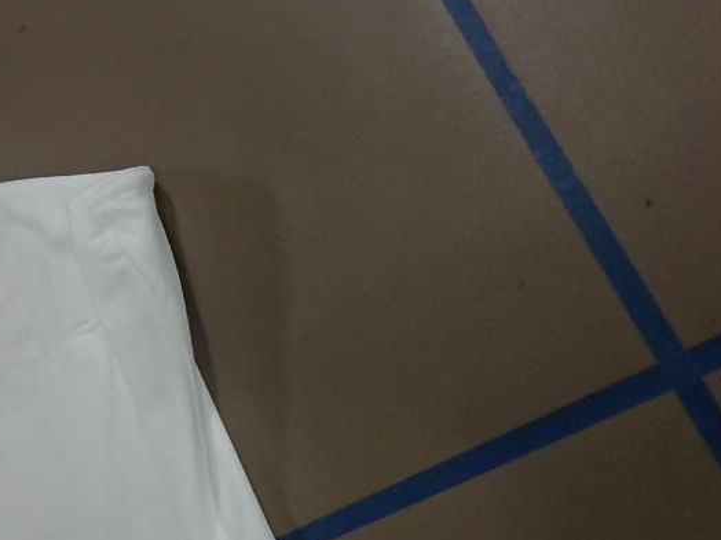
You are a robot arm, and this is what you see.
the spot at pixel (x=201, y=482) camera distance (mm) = 278
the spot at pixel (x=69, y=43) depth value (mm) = 351
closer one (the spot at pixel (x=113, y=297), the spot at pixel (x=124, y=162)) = spot at pixel (x=113, y=297)
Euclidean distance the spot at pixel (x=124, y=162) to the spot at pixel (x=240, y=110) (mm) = 71
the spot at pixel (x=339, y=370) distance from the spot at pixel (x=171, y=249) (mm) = 106
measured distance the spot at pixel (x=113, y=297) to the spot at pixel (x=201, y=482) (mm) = 90
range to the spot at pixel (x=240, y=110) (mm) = 306
